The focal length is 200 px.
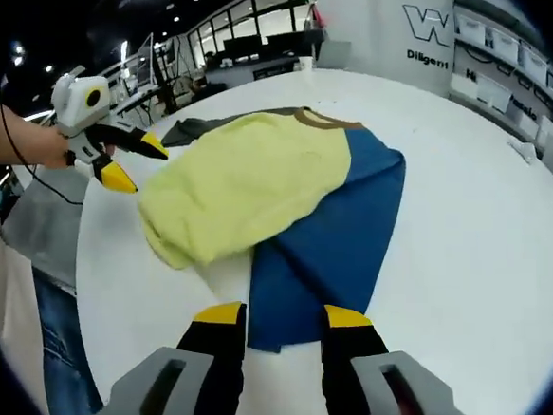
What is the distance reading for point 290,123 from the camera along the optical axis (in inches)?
13.36

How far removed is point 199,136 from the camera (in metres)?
0.37

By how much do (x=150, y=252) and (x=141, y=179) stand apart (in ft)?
0.63

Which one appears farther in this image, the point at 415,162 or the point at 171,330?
the point at 415,162

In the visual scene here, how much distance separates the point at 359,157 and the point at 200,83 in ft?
14.20

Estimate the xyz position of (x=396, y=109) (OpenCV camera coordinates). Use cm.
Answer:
(28.6, -23.9, 38.1)

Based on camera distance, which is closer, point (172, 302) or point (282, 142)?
point (172, 302)

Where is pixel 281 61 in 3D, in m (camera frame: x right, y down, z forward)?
(0.049, -1.740, 1.925)

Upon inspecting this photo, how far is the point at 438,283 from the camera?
0.12 m

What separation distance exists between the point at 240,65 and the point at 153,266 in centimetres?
255.0

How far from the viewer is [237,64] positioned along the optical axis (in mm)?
2069

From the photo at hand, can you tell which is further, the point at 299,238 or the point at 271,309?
the point at 299,238

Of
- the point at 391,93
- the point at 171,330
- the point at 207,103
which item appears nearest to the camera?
the point at 171,330

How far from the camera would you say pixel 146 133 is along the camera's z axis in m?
0.22

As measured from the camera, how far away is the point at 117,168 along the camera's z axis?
0.17 metres

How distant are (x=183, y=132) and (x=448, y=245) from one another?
0.51 metres

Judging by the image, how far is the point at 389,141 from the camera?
0.900ft

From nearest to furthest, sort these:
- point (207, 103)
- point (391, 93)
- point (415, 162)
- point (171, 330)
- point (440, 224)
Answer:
1. point (171, 330)
2. point (440, 224)
3. point (415, 162)
4. point (391, 93)
5. point (207, 103)

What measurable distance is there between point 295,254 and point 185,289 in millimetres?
99

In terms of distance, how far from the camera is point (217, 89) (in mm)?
2386

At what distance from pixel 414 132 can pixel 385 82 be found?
564 mm

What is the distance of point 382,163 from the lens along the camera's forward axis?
0.736ft

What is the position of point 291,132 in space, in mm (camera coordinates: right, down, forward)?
(25, -124, 314)
